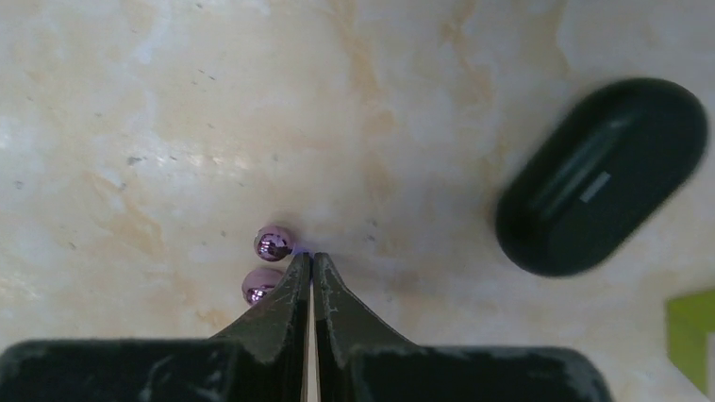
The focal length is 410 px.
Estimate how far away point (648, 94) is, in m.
0.11
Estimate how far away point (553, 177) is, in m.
0.12
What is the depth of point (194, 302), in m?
0.17
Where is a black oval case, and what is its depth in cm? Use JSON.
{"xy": [622, 152], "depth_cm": 11.1}
